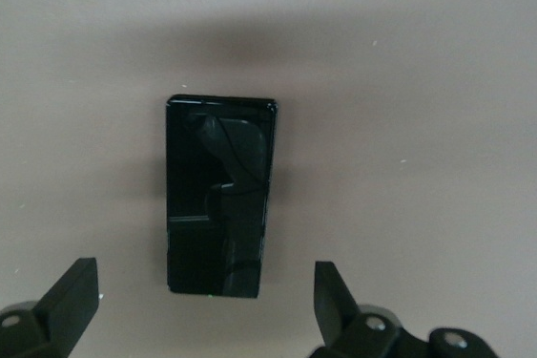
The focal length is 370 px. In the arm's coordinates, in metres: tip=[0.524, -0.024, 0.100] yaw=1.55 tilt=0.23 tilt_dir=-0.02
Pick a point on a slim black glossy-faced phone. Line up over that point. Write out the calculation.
Slim black glossy-faced phone: pixel (219, 137)
Going straight down, the gripper lands at: (216, 179)
Gap right in the picture: about 0.003 m
Gap up in the picture: about 0.029 m
Picture right, in the arm's axes = (cos(yaw), sin(yaw)) = (cos(1.55), sin(1.55)) = (0.021, 1.000)
Picture up, in the arm's axes = (-sin(yaw), cos(yaw)) = (-1.000, 0.021)
Move = gap right * picture right + gap up * picture up = 0.003 * (0.021, 1.000) + 0.029 * (-1.000, 0.021) = (-0.029, 0.004) m
Target = tip + move = (0.524, -0.024) + (-0.029, 0.004) = (0.495, -0.020) m
Distance to move = sqrt((-0.029)^2 + 0.004^2) = 0.029 m
Already lined up (within 0.02 m)? 0.029 >= 0.02, so no
